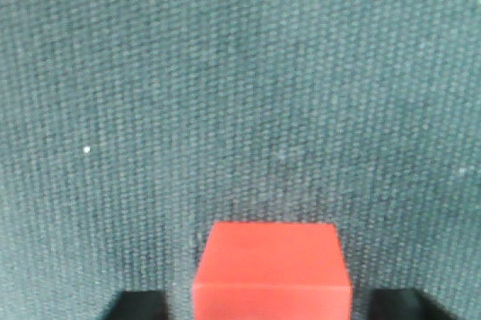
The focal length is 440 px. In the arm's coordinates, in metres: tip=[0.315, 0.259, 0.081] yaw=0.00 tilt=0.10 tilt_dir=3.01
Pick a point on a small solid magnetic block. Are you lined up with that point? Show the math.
Small solid magnetic block: pixel (274, 290)
Spot straight below the gripper: (263, 310)
Gap right in the image ≈ 0.004 m
Gap up in the image ≈ 0.021 m
Image right, in the arm's axes = (cos(yaw), sin(yaw)) = (cos(0.00), sin(0.00)) = (1.000, 0.000)
Image up, in the arm's axes = (-sin(yaw), cos(yaw)) = (0.000, 1.000)
Move = gap right × image right + gap up × image up = 0.004 × (1.000, 0.000) + 0.021 × (0.000, 1.000) = (0.004, 0.021) m
New position = tip + move = (0.315, 0.259) + (0.004, 0.021) = (0.319, 0.280) m
Distance to move = √(0.004² + 0.021²) = 0.021 m
Lined up (within 0.02 m)? 0.021 ≥ 0.02, so no
